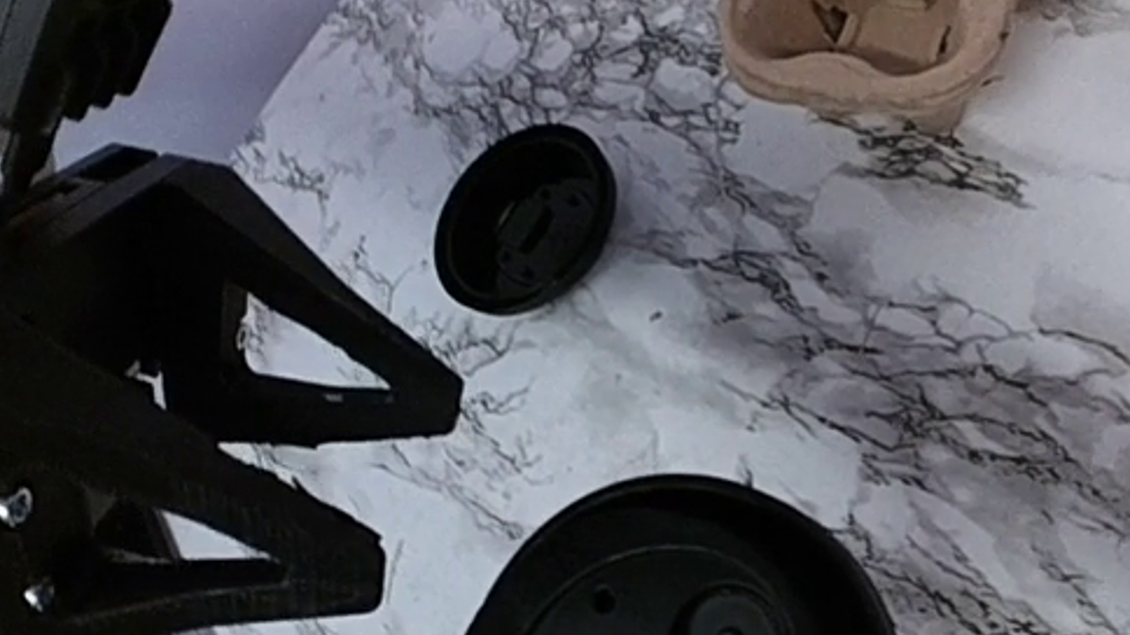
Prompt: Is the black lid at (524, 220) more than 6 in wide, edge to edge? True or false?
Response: False

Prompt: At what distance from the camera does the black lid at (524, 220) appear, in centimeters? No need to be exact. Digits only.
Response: 35

